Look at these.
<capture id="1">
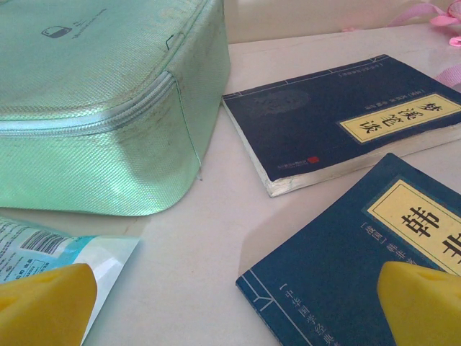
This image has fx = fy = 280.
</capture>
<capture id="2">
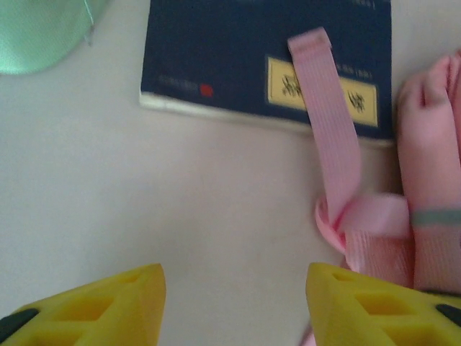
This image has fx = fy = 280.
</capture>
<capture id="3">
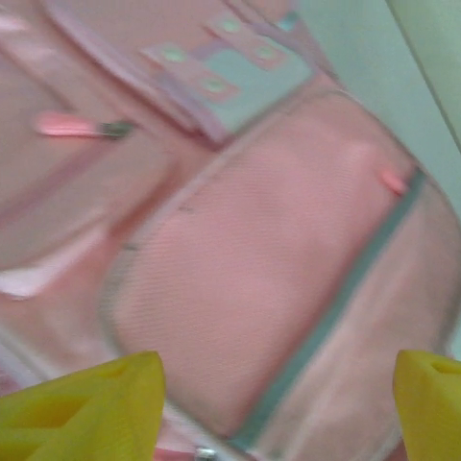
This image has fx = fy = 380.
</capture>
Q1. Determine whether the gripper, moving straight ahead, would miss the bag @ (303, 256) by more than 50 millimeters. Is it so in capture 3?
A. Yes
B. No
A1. B

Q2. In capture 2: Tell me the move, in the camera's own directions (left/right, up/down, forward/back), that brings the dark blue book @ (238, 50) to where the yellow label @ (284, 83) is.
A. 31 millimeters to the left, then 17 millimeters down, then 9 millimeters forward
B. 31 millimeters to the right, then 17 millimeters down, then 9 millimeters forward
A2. B

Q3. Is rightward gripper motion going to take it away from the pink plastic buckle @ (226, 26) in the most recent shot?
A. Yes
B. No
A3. A

